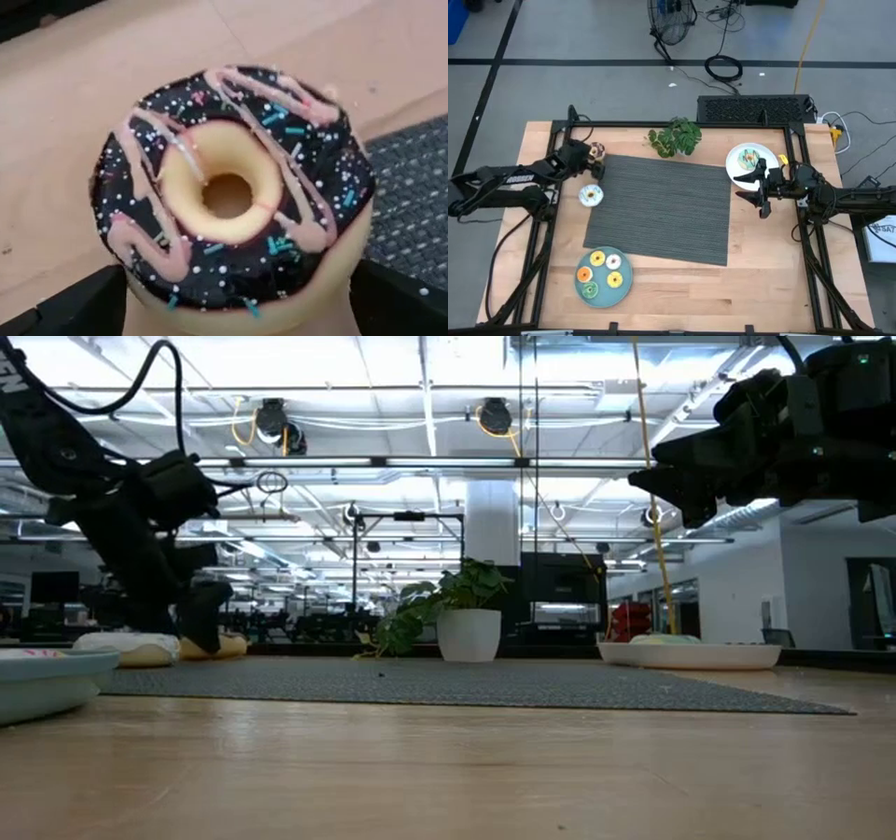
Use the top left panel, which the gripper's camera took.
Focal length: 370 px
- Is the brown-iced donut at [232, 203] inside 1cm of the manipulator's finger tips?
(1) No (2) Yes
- (1)
